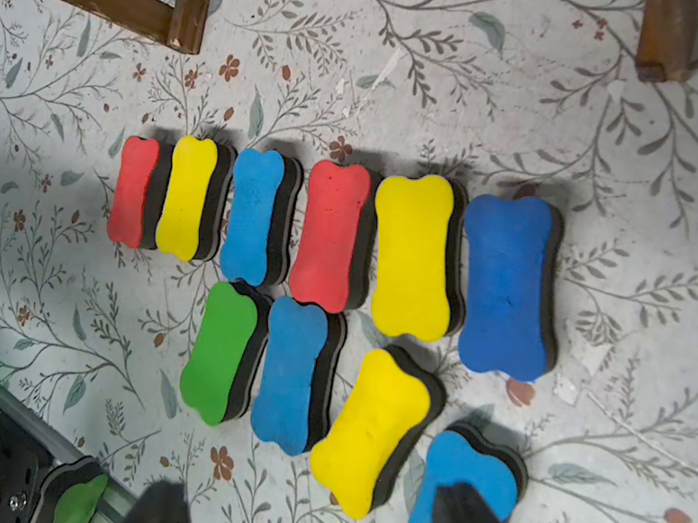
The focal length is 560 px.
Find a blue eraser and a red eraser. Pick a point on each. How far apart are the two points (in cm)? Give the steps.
Blue eraser: pixel (515, 230), depth ≈ 23.7 cm
Red eraser: pixel (336, 236), depth ≈ 28.7 cm
Difference in the image plane ≈ 7.4 cm
Depth difference = 28.7 - 23.7 = 5.0 cm
Straight-line distance = √(difference in the image plane² + depth difference²) = √(7.4² + 5.0²) = 8.9 cm
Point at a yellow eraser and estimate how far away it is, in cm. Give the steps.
Location: (398, 397)
Edges: (335, 496), (414, 364)
Size in the image = √((414 - 335)² + (496 - 364)²) = 154 px
Actual size ≈ 7.1 cm
Distance = focal length · actual size / size in the image = 560 · 7.1 / 154 = 25.8 cm
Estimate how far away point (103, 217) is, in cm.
43.2
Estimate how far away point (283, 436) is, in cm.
28.9
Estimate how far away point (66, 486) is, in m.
0.368
